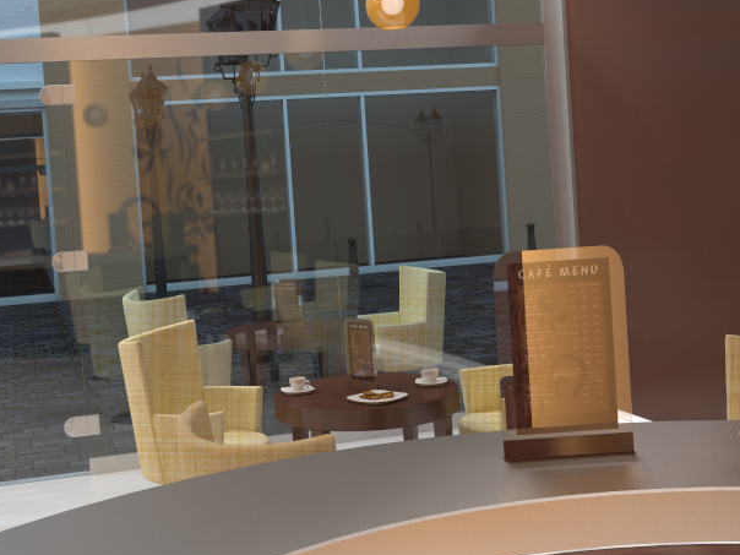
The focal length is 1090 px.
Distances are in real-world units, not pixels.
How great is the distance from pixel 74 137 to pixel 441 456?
469 centimetres

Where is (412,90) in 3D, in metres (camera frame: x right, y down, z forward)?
(0.27, -1.22, 7.04)

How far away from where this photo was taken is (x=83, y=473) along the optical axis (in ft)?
21.4

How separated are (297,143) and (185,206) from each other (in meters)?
0.81

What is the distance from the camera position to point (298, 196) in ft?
22.5

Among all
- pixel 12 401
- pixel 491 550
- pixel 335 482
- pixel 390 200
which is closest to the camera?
pixel 491 550

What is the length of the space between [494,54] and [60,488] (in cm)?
388

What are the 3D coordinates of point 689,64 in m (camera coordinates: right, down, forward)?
(1.74, -1.17, 6.03)

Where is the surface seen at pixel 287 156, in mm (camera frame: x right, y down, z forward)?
(-521, -765, 6804)

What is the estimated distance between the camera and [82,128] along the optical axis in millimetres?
6391

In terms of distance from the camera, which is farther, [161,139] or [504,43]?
[504,43]

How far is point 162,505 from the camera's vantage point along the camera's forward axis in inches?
79.2

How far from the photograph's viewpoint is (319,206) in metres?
6.89

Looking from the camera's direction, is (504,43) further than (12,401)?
Yes

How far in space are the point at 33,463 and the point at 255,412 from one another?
1815mm

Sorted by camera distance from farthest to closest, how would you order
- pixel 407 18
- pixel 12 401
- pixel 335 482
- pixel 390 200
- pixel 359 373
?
pixel 390 200 > pixel 12 401 > pixel 407 18 > pixel 359 373 > pixel 335 482

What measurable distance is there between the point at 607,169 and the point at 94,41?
10.8 feet

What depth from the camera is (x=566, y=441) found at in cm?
221

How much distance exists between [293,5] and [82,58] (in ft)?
4.47

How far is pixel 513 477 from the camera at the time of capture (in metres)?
2.09

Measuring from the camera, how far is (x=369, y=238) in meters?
7.01

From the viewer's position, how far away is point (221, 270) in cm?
672

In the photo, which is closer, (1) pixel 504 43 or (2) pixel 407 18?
(2) pixel 407 18
